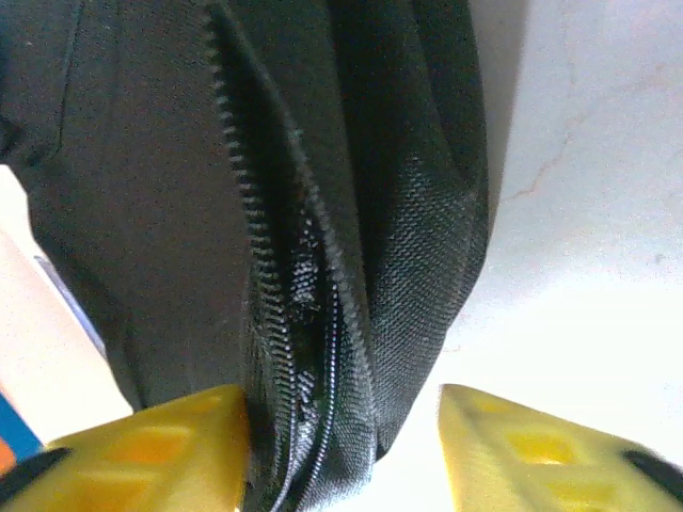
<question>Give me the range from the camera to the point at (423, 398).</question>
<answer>164 mm.</answer>
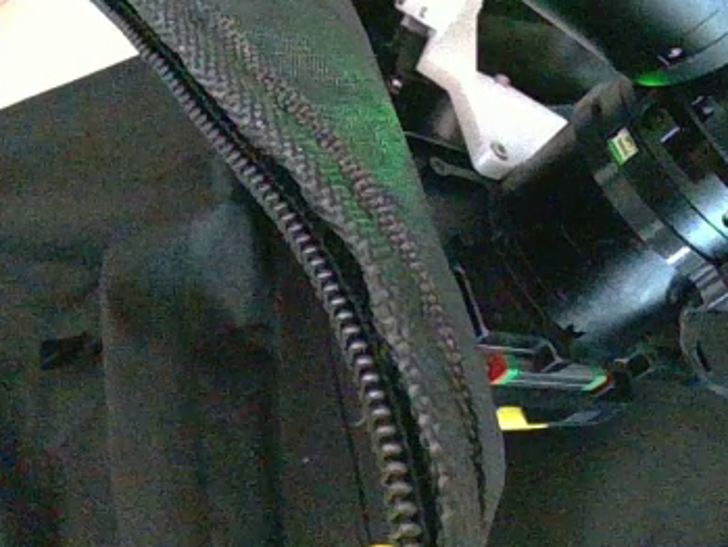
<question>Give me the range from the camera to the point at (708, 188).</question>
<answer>168 mm.</answer>
